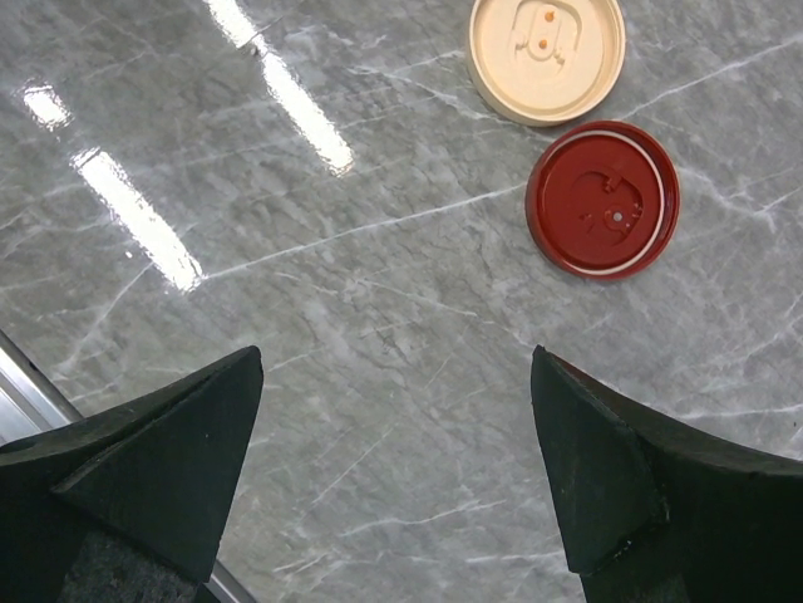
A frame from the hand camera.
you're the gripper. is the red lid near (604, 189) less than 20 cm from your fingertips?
no
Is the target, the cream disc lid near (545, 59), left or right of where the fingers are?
right
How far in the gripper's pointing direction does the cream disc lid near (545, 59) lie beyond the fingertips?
0.291 m
